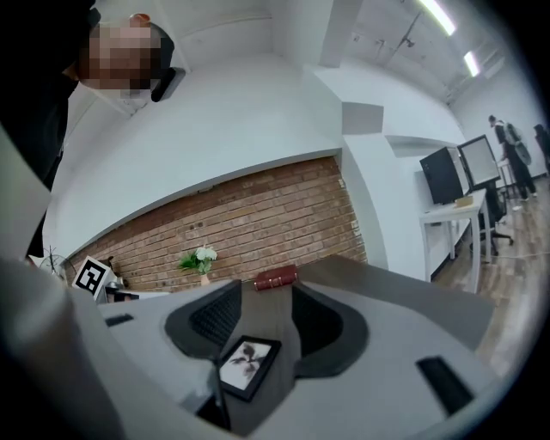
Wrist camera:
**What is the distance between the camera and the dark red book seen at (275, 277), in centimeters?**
Approximately 61.2 centimeters.

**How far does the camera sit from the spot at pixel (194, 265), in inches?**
It's roughly 25.4 inches from the lens.

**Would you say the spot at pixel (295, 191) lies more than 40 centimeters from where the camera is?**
yes

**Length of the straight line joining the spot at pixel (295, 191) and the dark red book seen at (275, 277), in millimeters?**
My estimate is 553 millimeters.

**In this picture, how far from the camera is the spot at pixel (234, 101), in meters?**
It's about 0.799 meters away.

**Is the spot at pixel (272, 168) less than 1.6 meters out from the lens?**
yes

